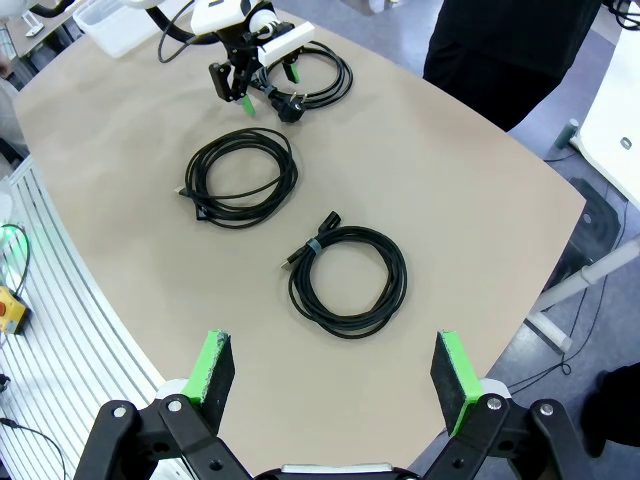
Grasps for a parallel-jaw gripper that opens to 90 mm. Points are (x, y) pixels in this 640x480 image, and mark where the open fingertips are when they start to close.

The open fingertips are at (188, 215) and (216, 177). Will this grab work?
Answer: Yes

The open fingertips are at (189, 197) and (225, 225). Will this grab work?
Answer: No

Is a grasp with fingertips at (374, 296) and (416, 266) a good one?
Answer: No

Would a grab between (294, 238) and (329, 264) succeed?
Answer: Yes

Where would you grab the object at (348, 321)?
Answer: [[282, 277], [320, 278]]

